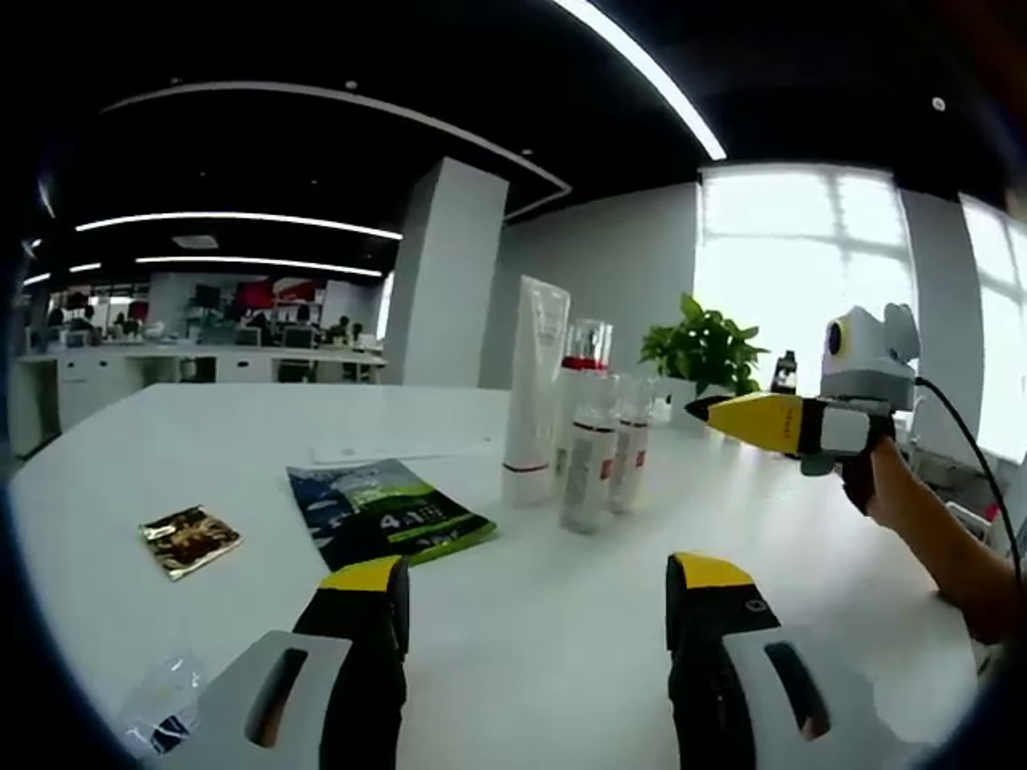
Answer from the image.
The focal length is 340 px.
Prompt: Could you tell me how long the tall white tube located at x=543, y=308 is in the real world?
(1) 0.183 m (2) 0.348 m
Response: 1

